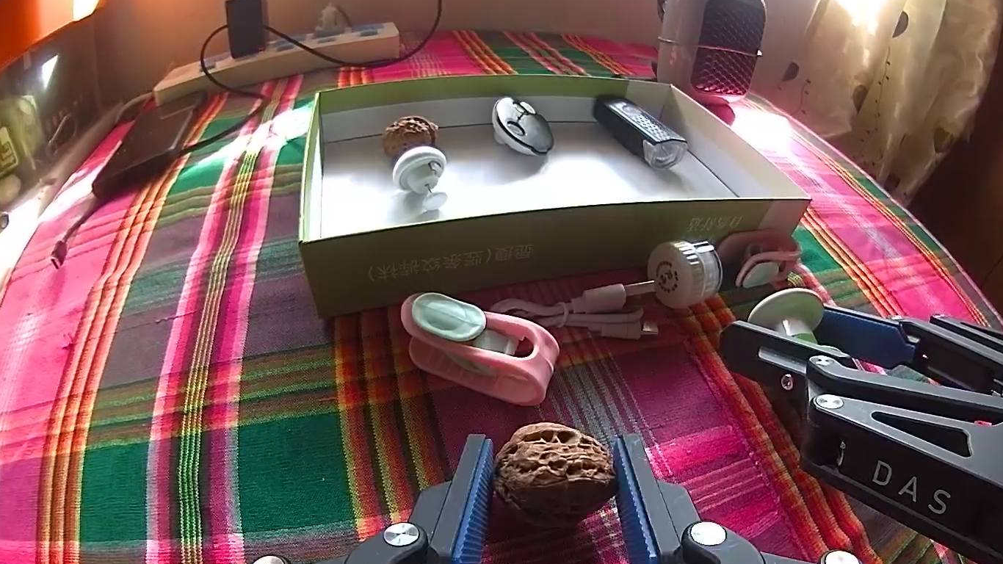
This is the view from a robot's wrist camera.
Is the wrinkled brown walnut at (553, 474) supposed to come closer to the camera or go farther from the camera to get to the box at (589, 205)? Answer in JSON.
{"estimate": "farther"}
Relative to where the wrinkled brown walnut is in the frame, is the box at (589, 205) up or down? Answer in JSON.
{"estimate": "up"}
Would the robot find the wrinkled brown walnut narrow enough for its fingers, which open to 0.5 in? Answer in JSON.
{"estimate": false}
